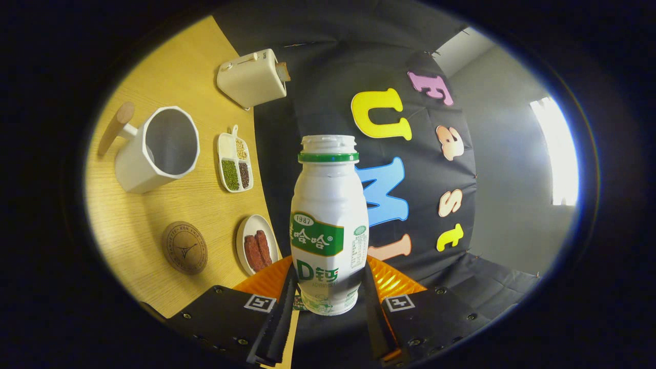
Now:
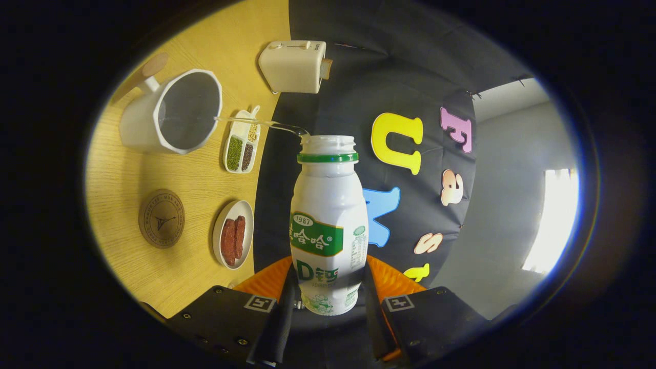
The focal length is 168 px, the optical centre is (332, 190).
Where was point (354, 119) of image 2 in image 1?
[333, 108]
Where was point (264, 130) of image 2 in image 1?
[251, 146]
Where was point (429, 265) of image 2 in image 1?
[460, 224]
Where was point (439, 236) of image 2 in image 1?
[458, 191]
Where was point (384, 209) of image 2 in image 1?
[392, 182]
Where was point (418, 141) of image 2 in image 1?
[400, 109]
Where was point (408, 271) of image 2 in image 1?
[442, 236]
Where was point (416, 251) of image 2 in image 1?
[441, 214]
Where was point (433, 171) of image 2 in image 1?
[426, 132]
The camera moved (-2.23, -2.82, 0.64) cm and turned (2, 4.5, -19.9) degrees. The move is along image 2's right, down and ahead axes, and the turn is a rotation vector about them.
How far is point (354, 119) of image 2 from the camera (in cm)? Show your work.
In image 1: (333, 108)
Lens distortion: too large to triangulate
Depth by eye ≈ 78.9 cm
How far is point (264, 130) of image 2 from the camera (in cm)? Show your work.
In image 1: (251, 146)
Lens distortion: too large to triangulate
Depth by eye ≈ 67.6 cm
